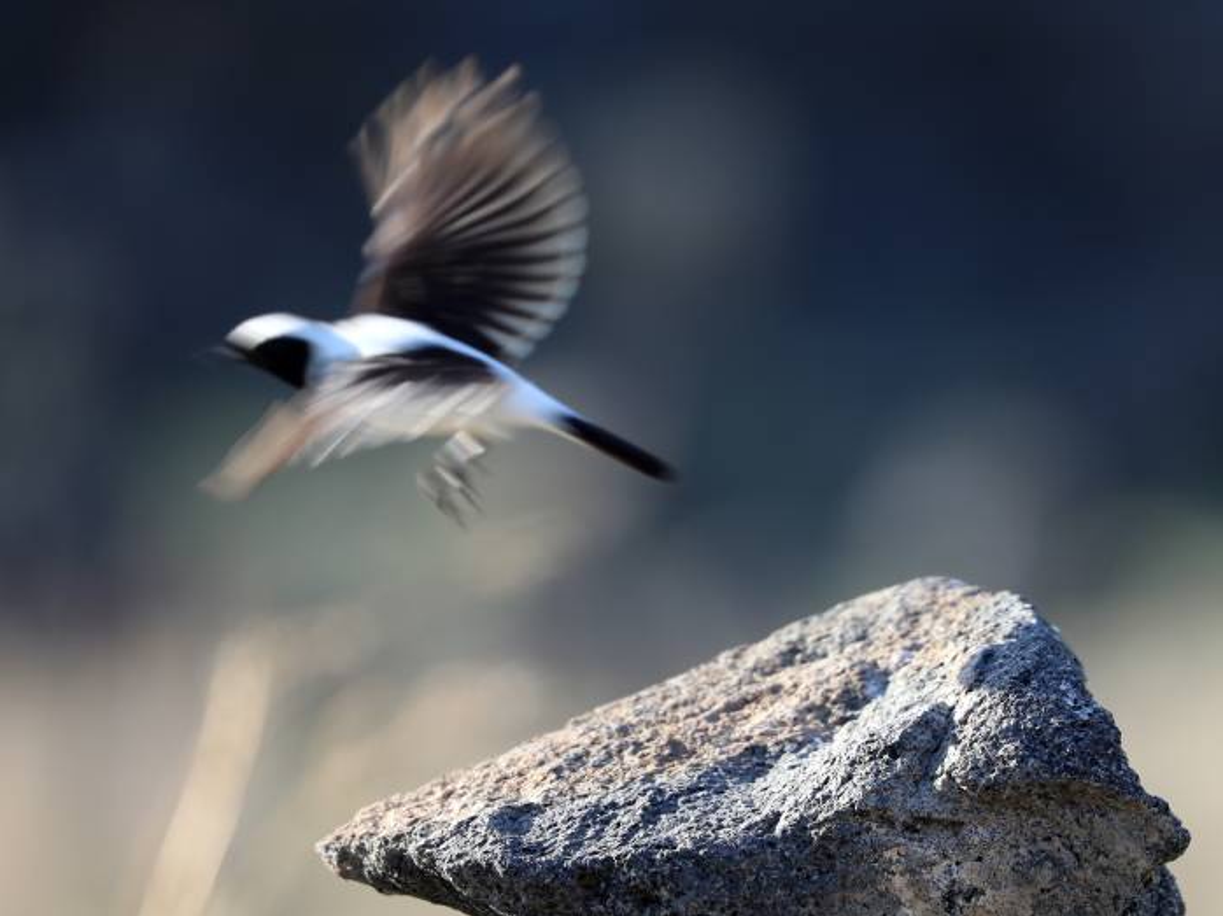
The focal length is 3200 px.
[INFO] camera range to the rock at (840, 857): 0.864m
